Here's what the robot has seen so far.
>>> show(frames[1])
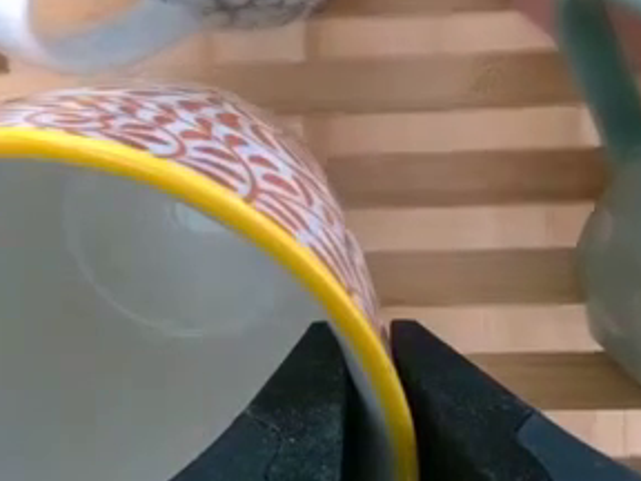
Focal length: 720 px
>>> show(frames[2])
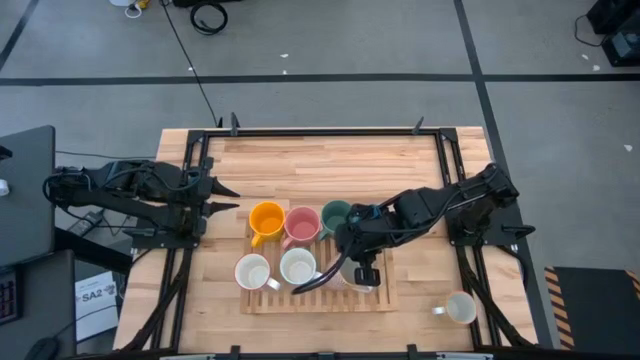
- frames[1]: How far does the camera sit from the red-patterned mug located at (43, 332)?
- 14.2 centimetres
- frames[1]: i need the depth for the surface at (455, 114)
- 19.4 centimetres
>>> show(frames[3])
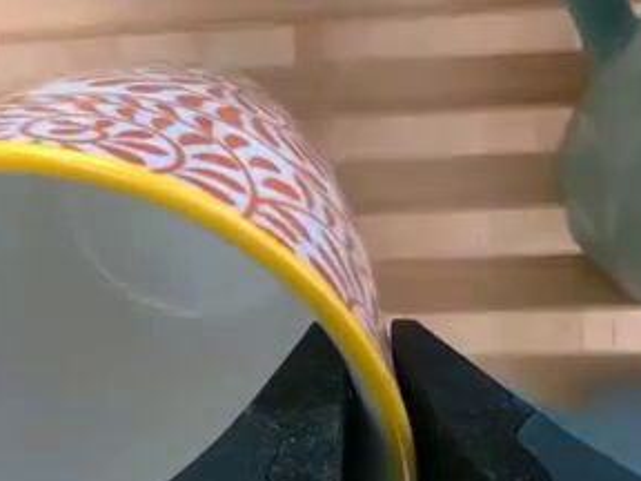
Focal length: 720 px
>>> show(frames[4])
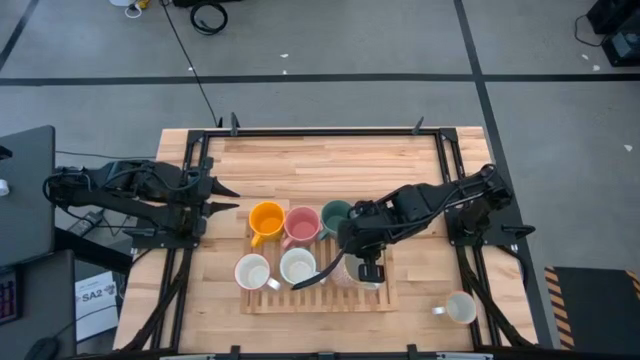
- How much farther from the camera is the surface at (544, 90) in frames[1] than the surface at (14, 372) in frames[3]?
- 5.4 centimetres
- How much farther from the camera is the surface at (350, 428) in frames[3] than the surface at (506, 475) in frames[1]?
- 2.4 centimetres
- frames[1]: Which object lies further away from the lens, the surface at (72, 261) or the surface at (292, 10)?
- the surface at (292, 10)
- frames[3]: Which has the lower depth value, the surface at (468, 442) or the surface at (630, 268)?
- the surface at (468, 442)
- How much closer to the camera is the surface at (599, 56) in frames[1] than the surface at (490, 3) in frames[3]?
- 4.7 centimetres
